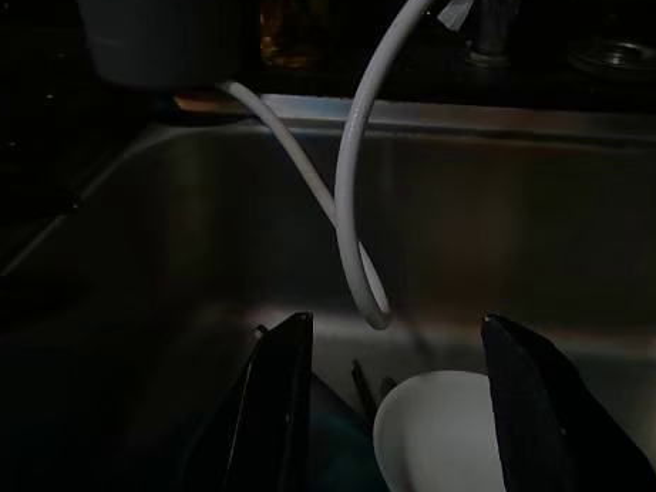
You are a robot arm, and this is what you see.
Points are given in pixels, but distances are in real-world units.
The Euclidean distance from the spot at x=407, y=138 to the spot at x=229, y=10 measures 158 mm.
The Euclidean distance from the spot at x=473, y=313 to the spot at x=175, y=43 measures 325 mm.
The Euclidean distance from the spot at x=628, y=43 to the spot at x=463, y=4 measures 150 mm.
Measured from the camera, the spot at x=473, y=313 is 503 mm away.
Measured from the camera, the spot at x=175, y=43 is 401 mm away.
